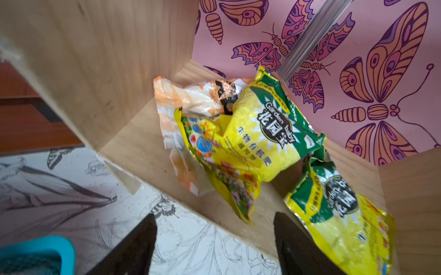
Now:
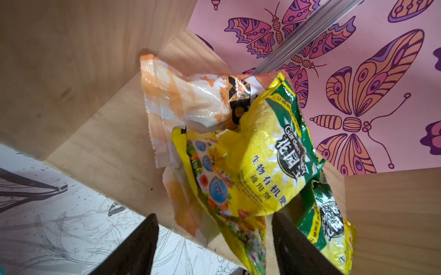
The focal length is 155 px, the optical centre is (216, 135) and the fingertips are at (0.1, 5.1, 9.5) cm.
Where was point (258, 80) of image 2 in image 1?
[243, 80]
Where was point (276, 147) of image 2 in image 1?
[258, 119]
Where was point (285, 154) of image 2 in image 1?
[268, 124]
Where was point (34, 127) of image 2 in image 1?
[92, 123]
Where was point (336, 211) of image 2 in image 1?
[344, 185]
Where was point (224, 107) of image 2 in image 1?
[215, 103]
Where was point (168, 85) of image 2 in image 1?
[172, 94]
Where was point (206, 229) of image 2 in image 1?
[199, 183]
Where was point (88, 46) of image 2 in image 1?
[118, 74]
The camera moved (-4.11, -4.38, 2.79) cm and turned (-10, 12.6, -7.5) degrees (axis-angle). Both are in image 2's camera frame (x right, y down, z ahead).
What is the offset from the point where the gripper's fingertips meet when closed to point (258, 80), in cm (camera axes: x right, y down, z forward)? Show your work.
In image 1: (243, 80)
Lens distortion: small
With the camera's turn undone = (243, 80) rotated by (10, -12.6, 7.5) degrees = (219, 51)
Shift in x = 219 − 258 = -39 px
Pixels from centre = 219 − 216 = 3 px
Depth = (focal length × move right − pixels from centre × move ahead) ÷ shift = (155 × (-4.11) − 3 × 2.79) ÷ (-39) = (-637.05 − 8.37) ÷ (-39) = -645.42 ÷ (-39) = 16.5 cm
Right of the camera ≈ 4.4 cm
Down from the camera ≈ -5.4 cm
From the fingertips = (right, down, depth) − fingertips = (4.4, -5.4, 16.5) − (0.1, 5.1, 9.5) = (4.3, -10.5, 7.0) cm
If I closed now, would that point be between the fingertips? no
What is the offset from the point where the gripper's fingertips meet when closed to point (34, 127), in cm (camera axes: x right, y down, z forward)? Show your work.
In image 1: (92, 123)
Lens distortion: small
With the camera's turn undone = (92, 123) rotated by (10, -12.6, 7.5) degrees = (20, 64)
Shift in y = 64 − 127 = -63 px
Pixels from centre = 64 − 135 = -71 px
Depth = (focal length × move down − pixels from centre × move ahead) ÷ shift = (155 × (-4.38) − (-71) × 2.79) ÷ (-63) = (-678.9 − (-198.09)) ÷ (-63) = -480.81 ÷ (-63) = 7.6 cm
Right of the camera = (x − centre x) × depth ÷ focal length = (34 − 216) × 7.6 ÷ 155 = -8.9 cm
Down from the camera = (y − centre y) × depth ÷ focal length = (127 − 135) × 7.6 ÷ 155 = -0.4 cm
From the fingertips = (right, down, depth) − fingertips = (-8.9, -0.4, 7.6) − (0.1, 5.1, 9.5) = (-9.0, -5.5, -1.9) cm
If I closed now, would that point be between the fingertips? no
